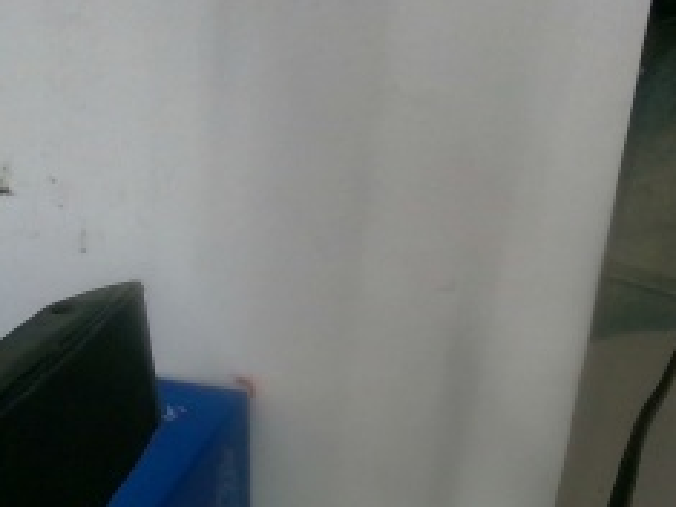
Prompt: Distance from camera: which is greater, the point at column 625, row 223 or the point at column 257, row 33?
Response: the point at column 625, row 223

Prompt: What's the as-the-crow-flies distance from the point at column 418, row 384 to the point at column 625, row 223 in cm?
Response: ~17.5 centimeters

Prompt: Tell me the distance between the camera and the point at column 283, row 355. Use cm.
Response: About 27.8 centimeters.

